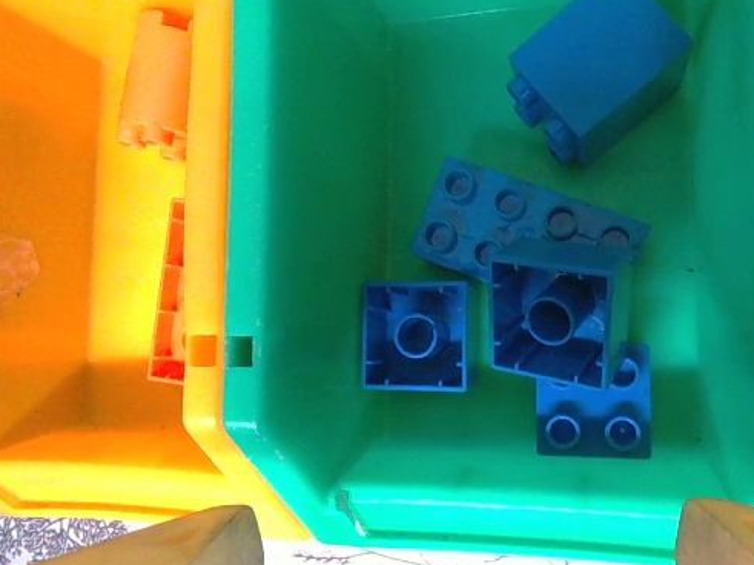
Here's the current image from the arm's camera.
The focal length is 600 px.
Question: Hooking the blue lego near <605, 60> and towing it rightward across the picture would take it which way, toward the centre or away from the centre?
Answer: away from the centre

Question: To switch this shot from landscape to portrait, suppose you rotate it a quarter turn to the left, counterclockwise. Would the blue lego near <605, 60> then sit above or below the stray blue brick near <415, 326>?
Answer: above

